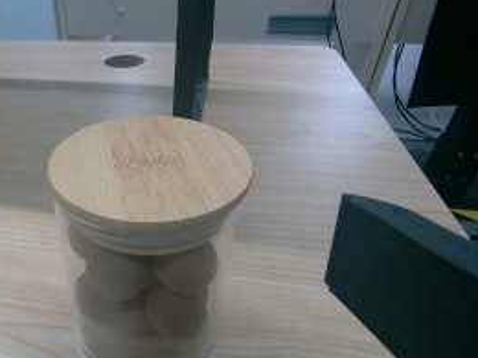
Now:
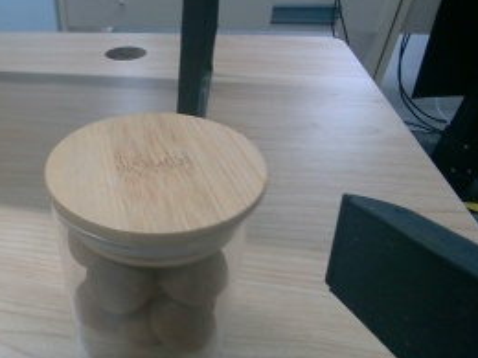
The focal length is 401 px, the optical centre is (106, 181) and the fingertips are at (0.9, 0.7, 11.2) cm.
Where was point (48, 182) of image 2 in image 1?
[51, 178]
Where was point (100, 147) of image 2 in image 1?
[98, 147]
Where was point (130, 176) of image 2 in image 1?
[126, 172]
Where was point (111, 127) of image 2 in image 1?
[109, 129]
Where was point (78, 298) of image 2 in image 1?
[77, 289]
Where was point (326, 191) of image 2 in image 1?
[316, 193]
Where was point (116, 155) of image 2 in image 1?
[114, 153]
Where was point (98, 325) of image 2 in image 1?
[96, 315]
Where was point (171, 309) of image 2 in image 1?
[165, 298]
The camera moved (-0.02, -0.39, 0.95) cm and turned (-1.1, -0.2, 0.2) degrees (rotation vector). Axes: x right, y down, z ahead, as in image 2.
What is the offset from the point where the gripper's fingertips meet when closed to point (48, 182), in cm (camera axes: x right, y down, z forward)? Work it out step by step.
In image 1: (51, 178)
Lens distortion: small
Without the rotation = (51, 178) rotated by (1.1, 0.2, -0.2) degrees = (52, 170)
Shift in y = 170 - 182 = -12 px
Pixels from centre = 170 - 181 = -11 px
Depth = (focal length * move down - pixels from centre * move ahead) / shift = (401 * (-0.39) - (-11) * 0.95) / (-12) = (-156.39 - (-10.45)) / (-12) = -145.94 / (-12) = 12.2 cm
Right of the camera = (x - centre x) * depth / focal length = (48 - 106) * 12.2 / 401 = -1.8 cm
Down from the camera = (y - centre y) * depth / focal length = (182 - 181) * 12.2 / 401 = 0.0 cm
From the fingertips = (right, down, depth) - fingertips = (-1.8, 0.0, 12.2) - (0.9, 0.7, 11.2) = (-2.7, -0.7, 1.0) cm
Would the fingertips close on that exact spot? maybe
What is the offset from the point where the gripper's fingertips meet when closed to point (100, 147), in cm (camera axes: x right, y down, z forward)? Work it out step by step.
In image 1: (98, 147)
Lens distortion: small
Without the rotation = (98, 147) rotated by (1.1, 0.2, -0.2) degrees = (99, 139)
Shift in y = 139 - 147 = -8 px, too small to triangulate
Estimated depth ~ 13.5 cm
Right of the camera = (x - centre x) * depth / focal length = (100 - 106) * 13.5 / 401 = -0.2 cm
Down from the camera = (y - centre y) * depth / focal length = (147 - 181) * 13.5 / 401 = -1.1 cm
From the fingertips = (right, down, depth) - fingertips = (-0.2, -1.1, 13.5) - (0.9, 0.7, 11.2) = (-1.1, -1.8, 2.3) cm
Would the fingertips close on that exact spot? no
